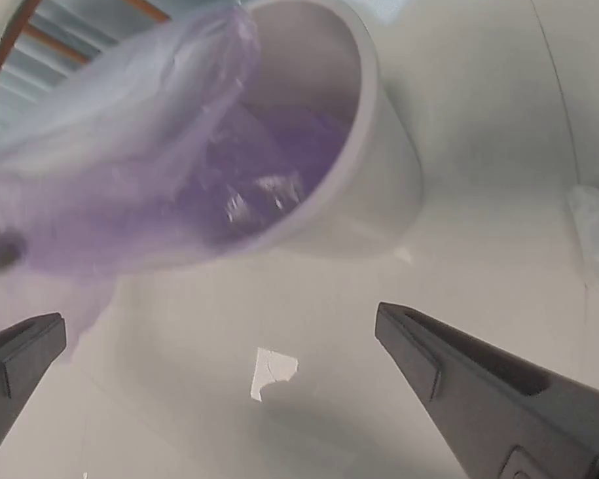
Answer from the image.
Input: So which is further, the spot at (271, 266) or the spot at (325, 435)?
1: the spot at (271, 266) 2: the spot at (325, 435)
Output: 1
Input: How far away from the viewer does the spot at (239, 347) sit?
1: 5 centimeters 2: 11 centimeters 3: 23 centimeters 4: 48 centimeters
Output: 4
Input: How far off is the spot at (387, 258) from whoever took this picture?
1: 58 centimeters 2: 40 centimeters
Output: 2
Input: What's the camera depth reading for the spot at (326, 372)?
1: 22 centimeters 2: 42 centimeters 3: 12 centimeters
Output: 2
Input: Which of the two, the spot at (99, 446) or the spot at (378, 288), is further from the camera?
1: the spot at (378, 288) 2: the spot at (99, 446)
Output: 2
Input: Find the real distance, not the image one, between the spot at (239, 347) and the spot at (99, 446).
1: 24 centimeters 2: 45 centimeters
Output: 2
